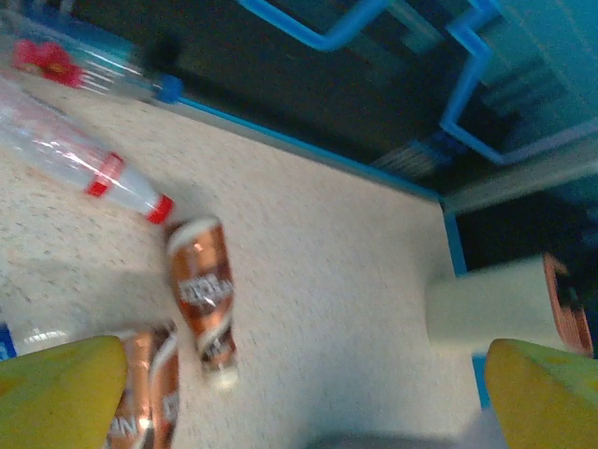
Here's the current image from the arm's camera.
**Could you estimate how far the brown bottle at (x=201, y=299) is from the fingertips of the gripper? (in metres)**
0.258

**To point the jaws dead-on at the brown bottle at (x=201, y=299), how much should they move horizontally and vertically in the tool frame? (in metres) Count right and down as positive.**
(-0.094, 0.140)

